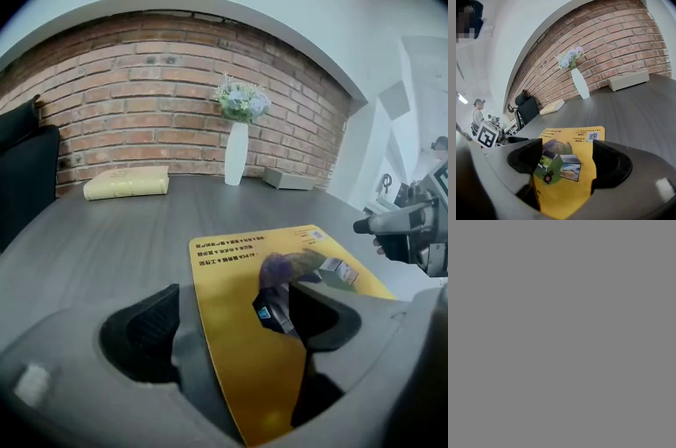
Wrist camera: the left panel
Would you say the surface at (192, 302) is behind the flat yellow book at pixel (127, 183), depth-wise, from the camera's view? nope
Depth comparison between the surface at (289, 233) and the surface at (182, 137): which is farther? the surface at (182, 137)
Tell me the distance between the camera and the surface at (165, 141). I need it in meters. 0.432 meters
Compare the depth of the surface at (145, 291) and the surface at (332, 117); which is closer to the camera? the surface at (145, 291)
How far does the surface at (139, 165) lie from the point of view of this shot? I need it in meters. 0.449 meters
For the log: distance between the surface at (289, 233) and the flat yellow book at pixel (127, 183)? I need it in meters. 0.394 meters
